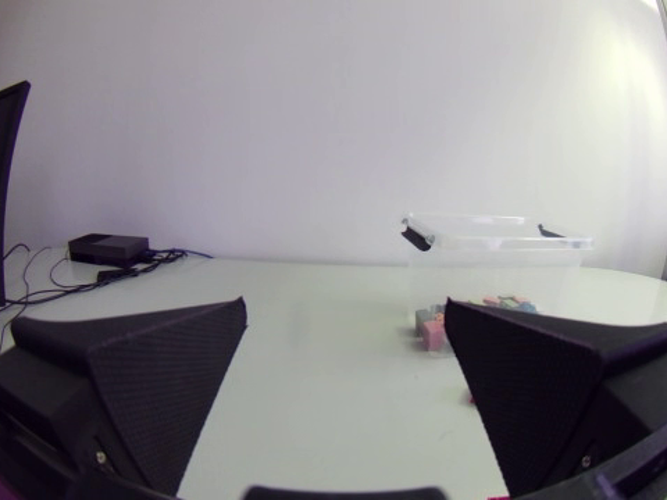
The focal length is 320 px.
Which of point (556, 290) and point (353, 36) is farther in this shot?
point (353, 36)

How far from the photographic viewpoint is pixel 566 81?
664 millimetres

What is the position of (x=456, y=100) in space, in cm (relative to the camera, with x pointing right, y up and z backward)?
(31.7, 38.2, -70.3)

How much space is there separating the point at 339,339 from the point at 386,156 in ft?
1.581

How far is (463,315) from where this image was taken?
0.089 metres

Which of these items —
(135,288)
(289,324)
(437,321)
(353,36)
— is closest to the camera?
(437,321)

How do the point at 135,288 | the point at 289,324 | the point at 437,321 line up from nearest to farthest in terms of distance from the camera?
1. the point at 437,321
2. the point at 289,324
3. the point at 135,288

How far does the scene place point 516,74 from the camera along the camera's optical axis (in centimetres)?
67.2

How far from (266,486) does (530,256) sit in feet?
1.298

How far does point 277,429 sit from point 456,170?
2.353ft

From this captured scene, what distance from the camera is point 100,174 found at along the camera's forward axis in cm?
76.4

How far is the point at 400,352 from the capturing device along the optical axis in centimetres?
42.6

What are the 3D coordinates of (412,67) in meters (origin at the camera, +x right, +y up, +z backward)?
(0.197, 0.460, -0.682)

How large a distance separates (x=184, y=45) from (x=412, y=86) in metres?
0.636

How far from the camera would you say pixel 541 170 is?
744 millimetres

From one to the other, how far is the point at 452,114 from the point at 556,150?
36.0 centimetres

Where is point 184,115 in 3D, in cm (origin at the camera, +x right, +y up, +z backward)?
(-40.5, 35.1, -72.2)

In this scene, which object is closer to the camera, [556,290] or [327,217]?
[556,290]

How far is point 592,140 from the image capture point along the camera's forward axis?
0.710 metres

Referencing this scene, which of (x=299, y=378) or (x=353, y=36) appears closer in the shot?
(x=299, y=378)

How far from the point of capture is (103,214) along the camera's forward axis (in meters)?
0.797

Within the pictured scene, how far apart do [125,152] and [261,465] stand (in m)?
0.889

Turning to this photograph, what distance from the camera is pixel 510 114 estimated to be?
0.706m
